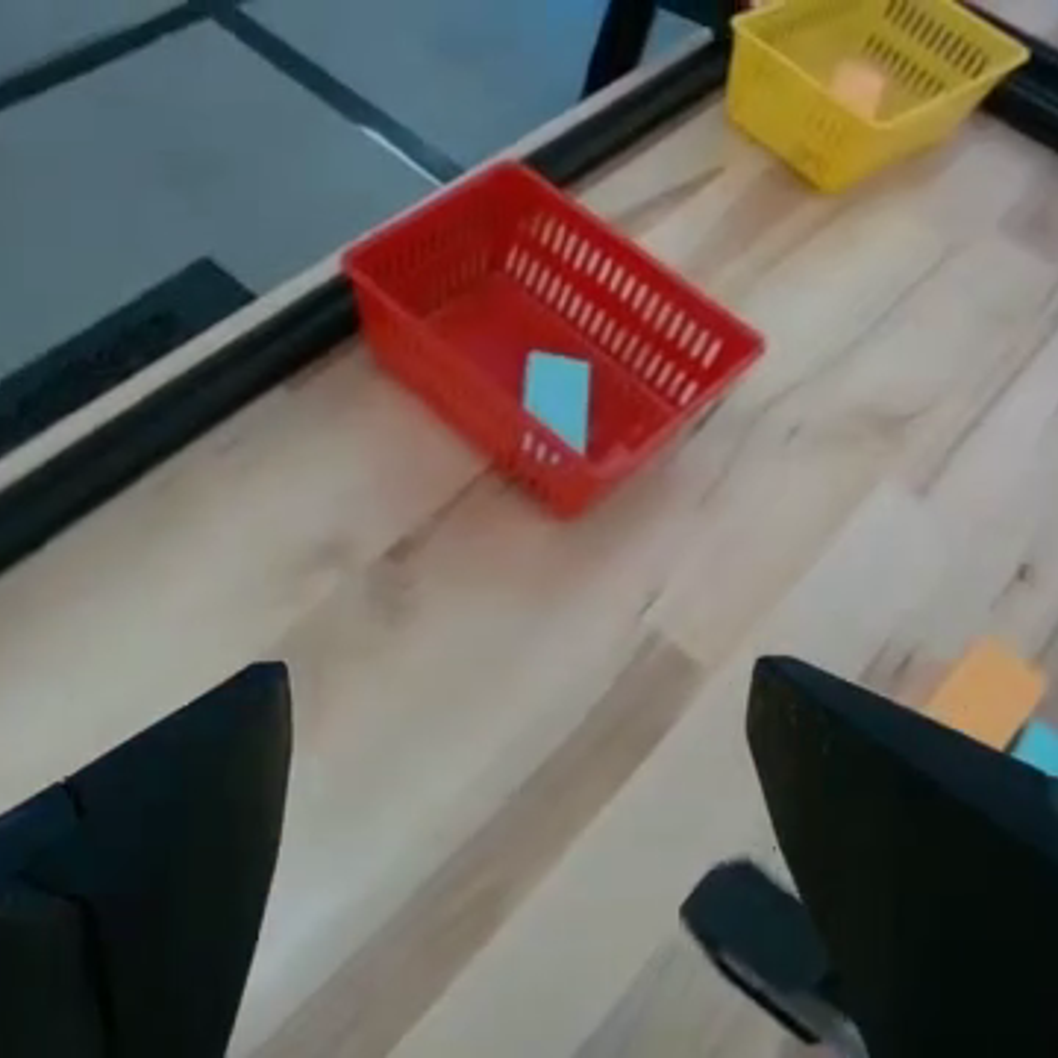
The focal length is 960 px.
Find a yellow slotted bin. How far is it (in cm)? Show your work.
Position in the image: (865, 74)
Edge pixels: (727, 95), (983, 95)
Apparent span = 983 - 727 = 256 px
True span ≈ 14.5 cm
Depth = focal length × true span / apparent span = 960 × 14.5 / 256 = 54.4 cm
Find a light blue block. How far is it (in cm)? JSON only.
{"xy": [556, 380], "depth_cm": 43.2}
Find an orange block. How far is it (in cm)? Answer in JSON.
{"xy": [988, 695], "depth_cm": 36.0}
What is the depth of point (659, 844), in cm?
34.6
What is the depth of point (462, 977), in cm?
31.5
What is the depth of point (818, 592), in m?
0.411
